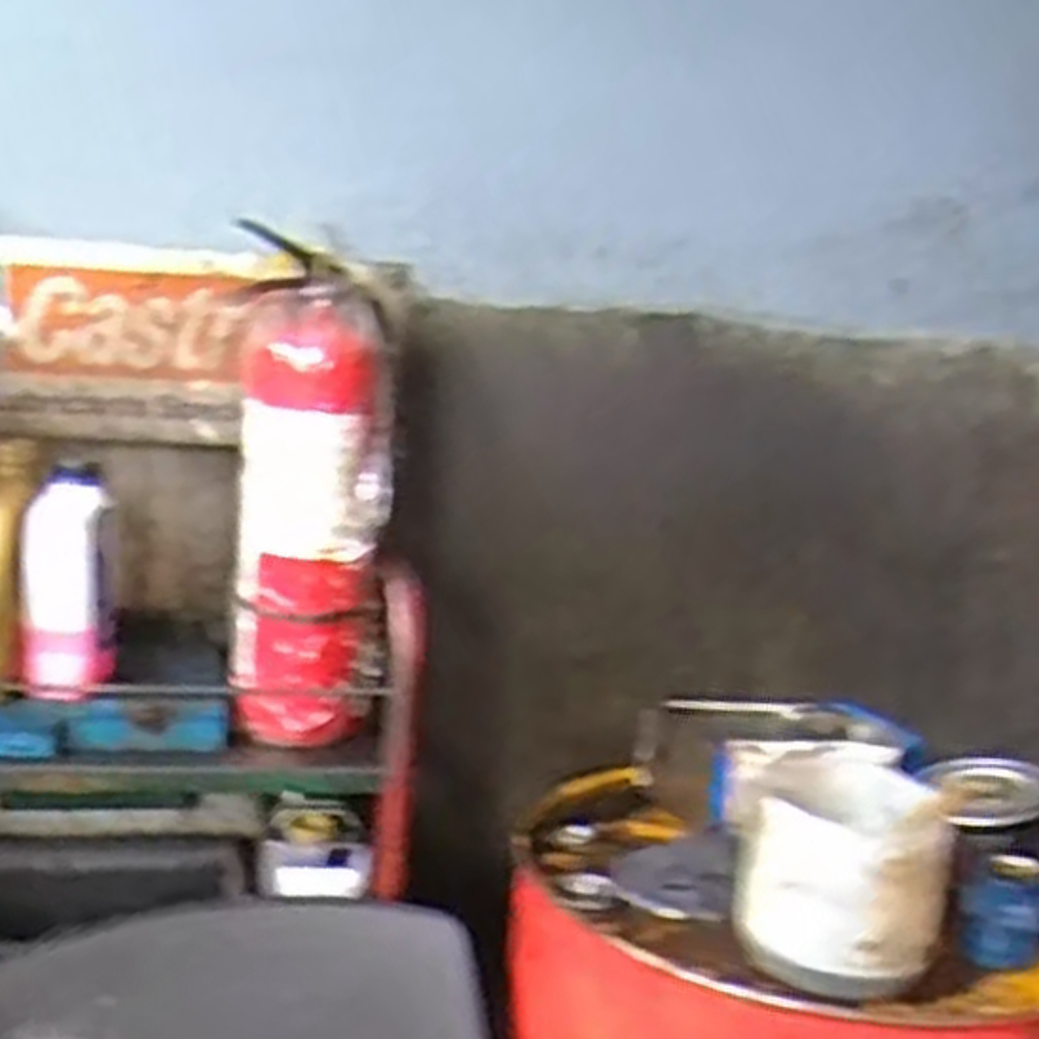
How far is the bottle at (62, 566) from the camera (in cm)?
130.8
